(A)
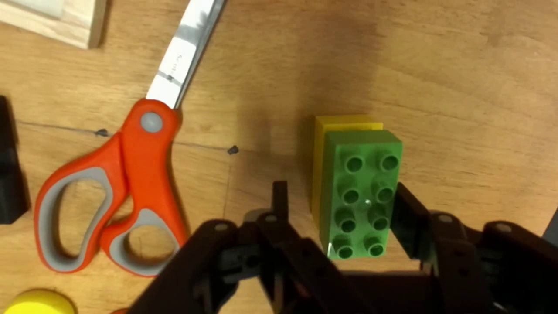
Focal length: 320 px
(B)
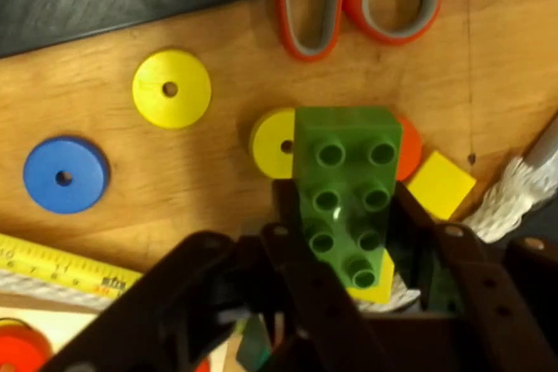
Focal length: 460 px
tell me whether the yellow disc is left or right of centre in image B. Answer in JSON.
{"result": "left"}
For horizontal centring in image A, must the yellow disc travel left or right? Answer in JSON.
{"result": "right"}
